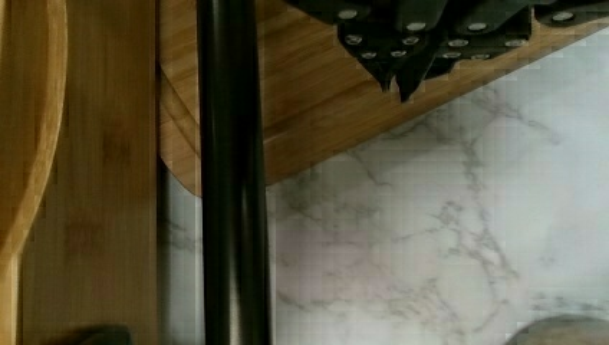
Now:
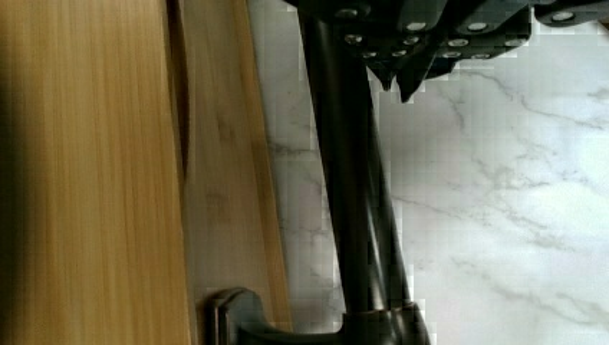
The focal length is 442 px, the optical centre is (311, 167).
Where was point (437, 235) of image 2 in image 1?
out of view
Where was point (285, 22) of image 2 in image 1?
out of view
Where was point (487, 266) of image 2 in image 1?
out of view
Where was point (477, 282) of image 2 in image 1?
out of view
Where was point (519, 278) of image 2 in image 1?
out of view
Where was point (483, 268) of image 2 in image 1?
out of view
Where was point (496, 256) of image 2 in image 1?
out of view
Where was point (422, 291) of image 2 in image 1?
out of view
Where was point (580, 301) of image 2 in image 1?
out of view
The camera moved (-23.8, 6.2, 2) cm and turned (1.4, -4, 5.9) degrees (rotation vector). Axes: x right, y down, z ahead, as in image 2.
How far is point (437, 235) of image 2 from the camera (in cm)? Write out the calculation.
Same point in image 1: out of view, so can't triangulate
Depth by eye ≈ 22.8 cm
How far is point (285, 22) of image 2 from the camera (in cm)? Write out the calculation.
Same point in image 1: out of view, so can't triangulate
Depth by eye ≈ 25.7 cm
